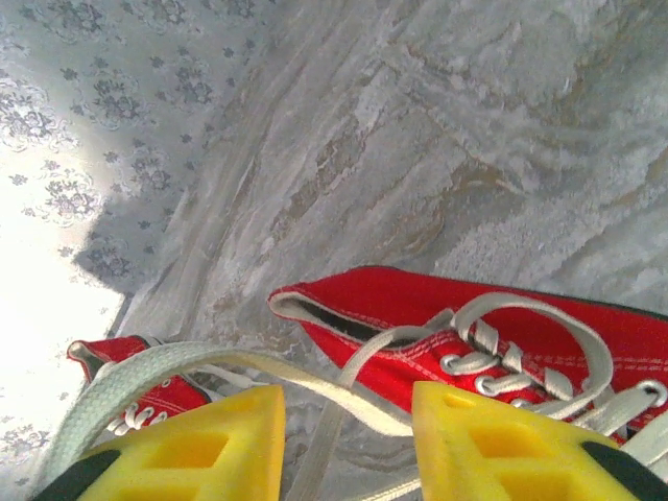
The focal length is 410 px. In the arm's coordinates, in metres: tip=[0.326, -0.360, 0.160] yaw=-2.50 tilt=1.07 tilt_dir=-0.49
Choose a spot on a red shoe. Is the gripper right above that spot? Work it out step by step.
Red shoe: at (529, 364)
Spot straight below the gripper: (528, 431)
Error right in the picture ~ 0.020 m
Error up in the picture ~ 0.020 m
Picture right, in the arm's axes = (cos(yaw), sin(yaw)) = (cos(-2.50), sin(-2.50)) = (-0.801, -0.598)
Picture up, in the arm's axes = (-sin(yaw), cos(yaw)) = (0.598, -0.801)
Move = error right * picture right + error up * picture up = 0.020 * (-0.801, -0.598) + 0.020 * (0.598, -0.801) = (-0.004, -0.028) m
Target = tip + move = (0.326, -0.360) + (-0.004, -0.028) = (0.322, -0.388) m
Distance to move = sqrt((-0.004)**2 + (-0.028)**2) = 0.028 m
Lined up (within 0.02 m)? 0.028 >= 0.02, so no
